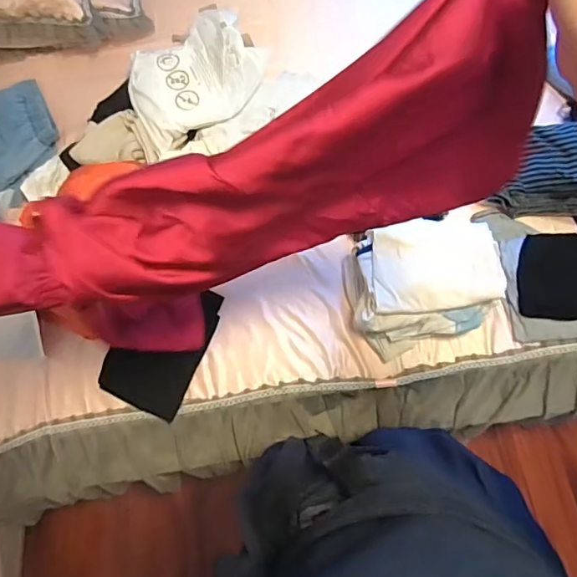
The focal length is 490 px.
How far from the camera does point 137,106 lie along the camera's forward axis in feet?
3.59

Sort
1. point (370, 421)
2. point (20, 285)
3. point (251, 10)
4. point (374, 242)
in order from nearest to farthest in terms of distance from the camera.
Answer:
point (20, 285), point (374, 242), point (370, 421), point (251, 10)

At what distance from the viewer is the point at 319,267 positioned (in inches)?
43.77

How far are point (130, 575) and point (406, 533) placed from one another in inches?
54.01

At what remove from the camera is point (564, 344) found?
106.3 centimetres

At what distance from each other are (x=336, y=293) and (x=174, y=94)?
0.60 meters

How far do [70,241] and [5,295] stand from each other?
8.0 cm

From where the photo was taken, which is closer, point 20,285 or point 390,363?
point 20,285

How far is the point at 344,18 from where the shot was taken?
1258 millimetres

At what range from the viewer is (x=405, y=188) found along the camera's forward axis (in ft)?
1.84

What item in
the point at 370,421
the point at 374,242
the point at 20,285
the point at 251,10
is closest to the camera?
the point at 20,285

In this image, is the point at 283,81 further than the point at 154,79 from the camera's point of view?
Yes

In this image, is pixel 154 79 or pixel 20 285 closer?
pixel 20 285

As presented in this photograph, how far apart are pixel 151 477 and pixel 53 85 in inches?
40.79

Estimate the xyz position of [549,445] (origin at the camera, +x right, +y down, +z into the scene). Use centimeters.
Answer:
(71.1, 40.3, 146.3)

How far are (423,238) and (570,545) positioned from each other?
0.97 m

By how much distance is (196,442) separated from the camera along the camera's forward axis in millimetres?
1102

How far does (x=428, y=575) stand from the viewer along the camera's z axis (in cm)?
29.2

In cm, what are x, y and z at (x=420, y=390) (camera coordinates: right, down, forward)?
(27.8, 20.0, 110.9)

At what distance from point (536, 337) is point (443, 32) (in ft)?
2.81

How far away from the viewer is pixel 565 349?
1065mm

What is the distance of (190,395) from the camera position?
3.466ft

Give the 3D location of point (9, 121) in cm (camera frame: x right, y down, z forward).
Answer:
(-69.4, -41.8, 112.5)
